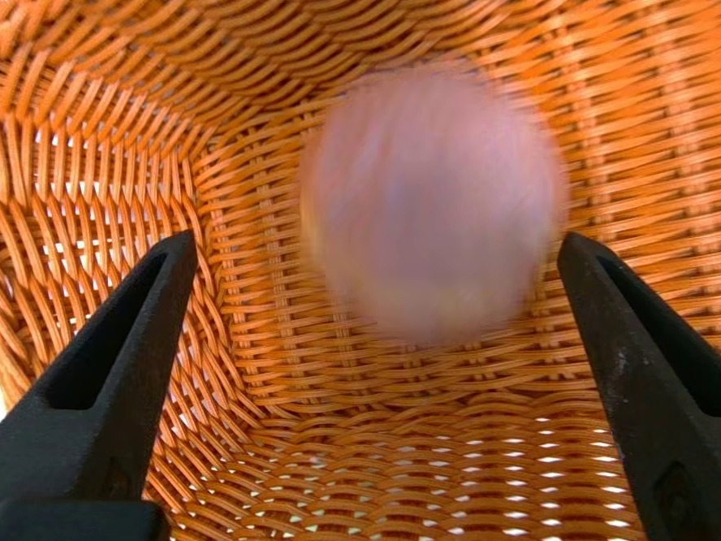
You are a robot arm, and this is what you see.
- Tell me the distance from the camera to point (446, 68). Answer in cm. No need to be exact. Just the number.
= 18
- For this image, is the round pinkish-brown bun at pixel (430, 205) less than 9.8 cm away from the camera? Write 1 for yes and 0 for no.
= 0
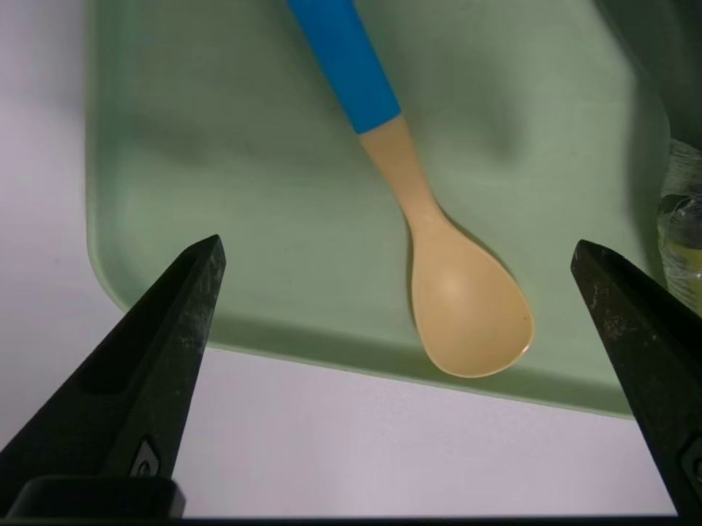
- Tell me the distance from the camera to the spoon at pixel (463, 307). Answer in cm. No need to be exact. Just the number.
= 17
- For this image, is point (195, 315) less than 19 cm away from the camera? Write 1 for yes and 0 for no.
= 1
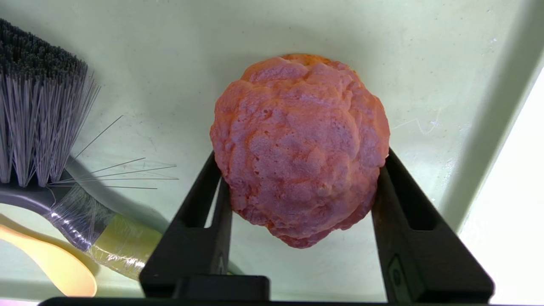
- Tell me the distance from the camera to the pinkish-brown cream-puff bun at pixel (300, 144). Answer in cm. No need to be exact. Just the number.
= 9
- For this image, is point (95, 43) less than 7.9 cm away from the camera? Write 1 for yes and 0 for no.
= 0
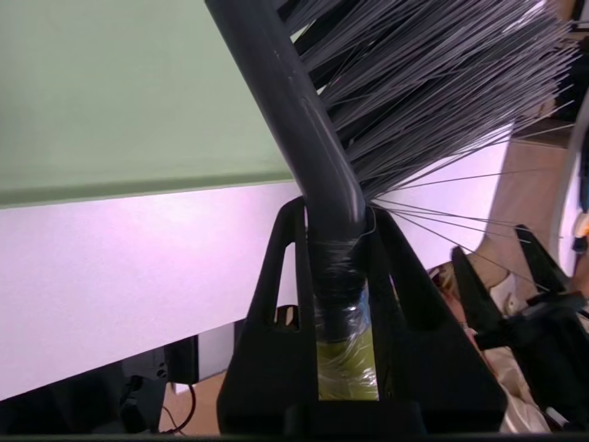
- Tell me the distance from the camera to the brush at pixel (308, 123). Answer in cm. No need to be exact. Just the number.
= 10
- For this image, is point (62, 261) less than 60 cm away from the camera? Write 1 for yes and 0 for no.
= 1
